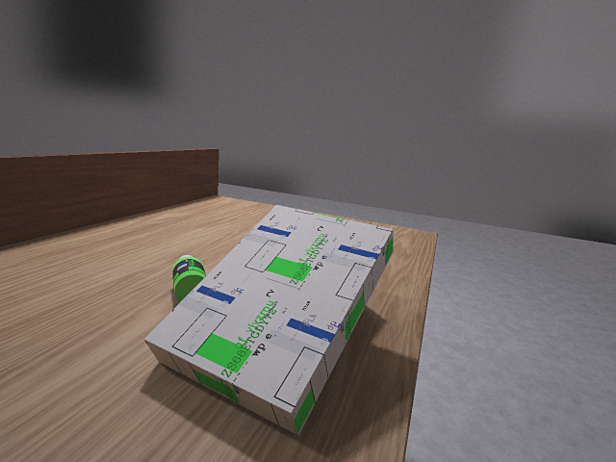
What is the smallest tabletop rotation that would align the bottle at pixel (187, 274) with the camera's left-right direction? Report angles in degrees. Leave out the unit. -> 68
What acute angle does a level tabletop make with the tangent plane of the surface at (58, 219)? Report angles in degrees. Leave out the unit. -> 90
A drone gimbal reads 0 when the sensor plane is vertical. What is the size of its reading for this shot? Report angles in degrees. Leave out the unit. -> 16
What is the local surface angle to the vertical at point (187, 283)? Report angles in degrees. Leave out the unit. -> 0
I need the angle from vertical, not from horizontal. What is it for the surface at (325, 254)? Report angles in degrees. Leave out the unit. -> 65
